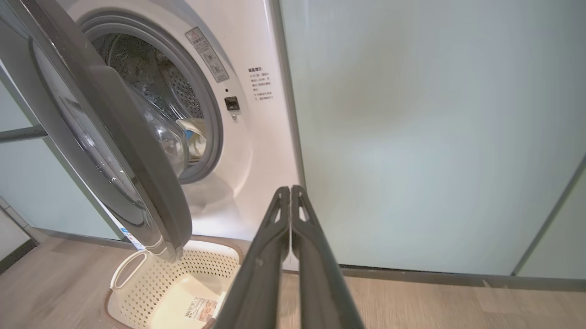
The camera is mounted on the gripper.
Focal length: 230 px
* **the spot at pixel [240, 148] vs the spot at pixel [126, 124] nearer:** spot at pixel [126, 124]
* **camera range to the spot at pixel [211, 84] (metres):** 0.362
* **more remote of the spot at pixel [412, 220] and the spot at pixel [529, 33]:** spot at pixel [412, 220]
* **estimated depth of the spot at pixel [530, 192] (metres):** 0.339
